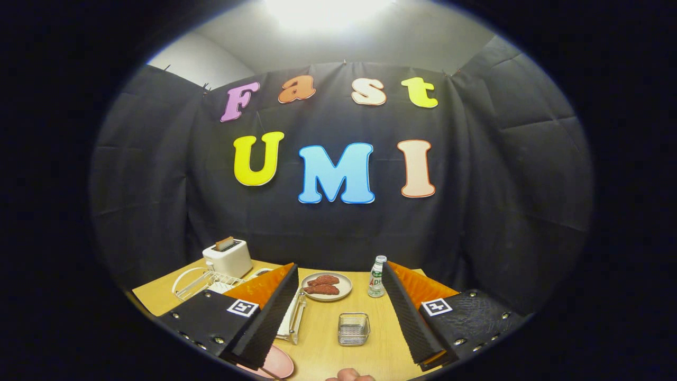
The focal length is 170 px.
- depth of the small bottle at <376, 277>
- 0.498 m.
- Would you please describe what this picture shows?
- A fisheye view shows a gripper over a light wooden-looking table with a few kitchen items on it, in front of a dark curtain decorated with large colourful letters.
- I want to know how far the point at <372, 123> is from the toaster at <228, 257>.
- 0.916 m.
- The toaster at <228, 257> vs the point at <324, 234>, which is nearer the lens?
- The toaster at <228, 257>.
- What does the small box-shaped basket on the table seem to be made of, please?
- Metal wire or mesh
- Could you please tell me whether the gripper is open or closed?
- The gripper is open.
